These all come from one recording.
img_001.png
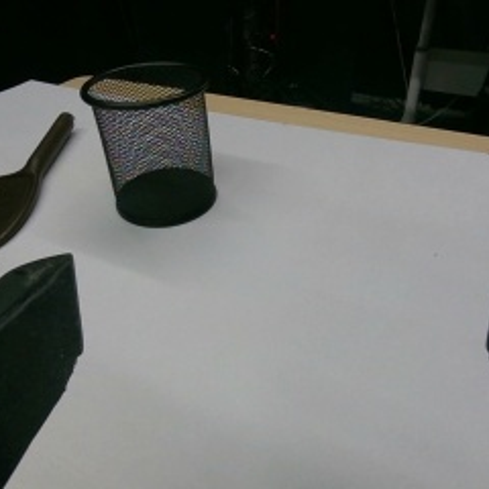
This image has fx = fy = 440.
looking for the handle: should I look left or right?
left
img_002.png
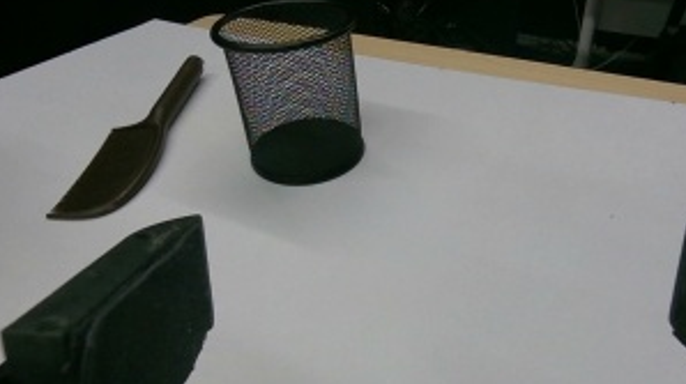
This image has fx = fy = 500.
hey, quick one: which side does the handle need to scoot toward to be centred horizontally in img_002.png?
right
